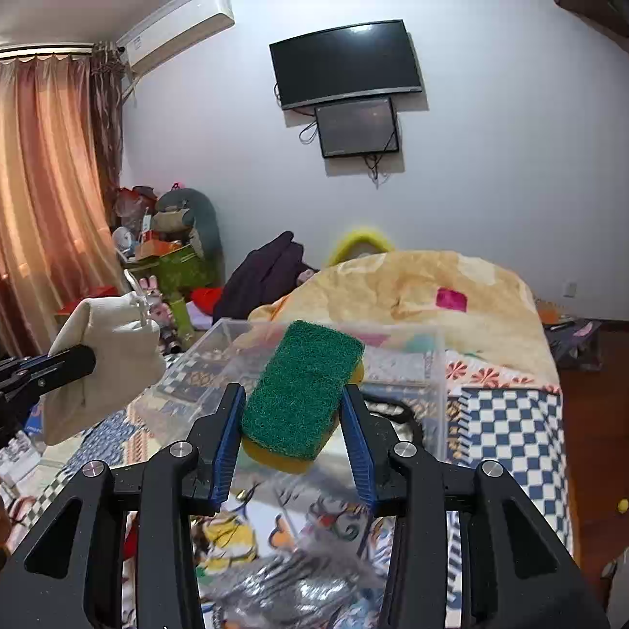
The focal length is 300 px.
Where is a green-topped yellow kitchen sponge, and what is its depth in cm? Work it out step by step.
Pixel: (288, 420)
Opposite edges: (261, 375), (337, 416)
Apparent size = √((337 - 261)² + (416 - 375)²) = 86 px
Actual size ≈ 3.4 cm
Distance from the camera = focal length · actual size / apparent size = 300 · 3.4 / 86 = 11.9 cm
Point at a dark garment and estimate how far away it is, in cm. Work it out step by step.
Pixel: (269, 271)
Opposite edges: (215, 305), (302, 252)
Apparent size = √((302 - 215)² + (305 - 252)²) = 102 px
Actual size ≈ 36.0 cm
Distance from the camera = focal length · actual size / apparent size = 300 · 36.0 / 102 = 105.9 cm
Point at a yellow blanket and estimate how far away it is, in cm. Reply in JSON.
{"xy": [393, 287], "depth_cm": 76.6}
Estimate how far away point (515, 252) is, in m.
1.221
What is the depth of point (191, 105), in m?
1.470
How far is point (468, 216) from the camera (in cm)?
125.8
